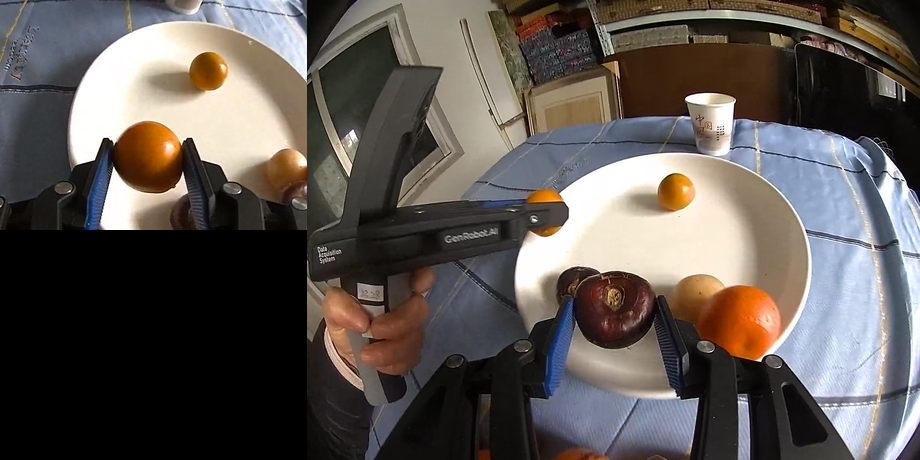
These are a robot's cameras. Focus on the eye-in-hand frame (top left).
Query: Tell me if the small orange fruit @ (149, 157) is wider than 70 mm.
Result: no
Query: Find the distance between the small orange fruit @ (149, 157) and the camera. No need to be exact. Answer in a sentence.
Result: The camera is separated from the small orange fruit @ (149, 157) by 103 mm.
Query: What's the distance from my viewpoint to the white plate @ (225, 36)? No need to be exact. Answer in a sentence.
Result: Measured from the camera, the white plate @ (225, 36) is 254 mm away.
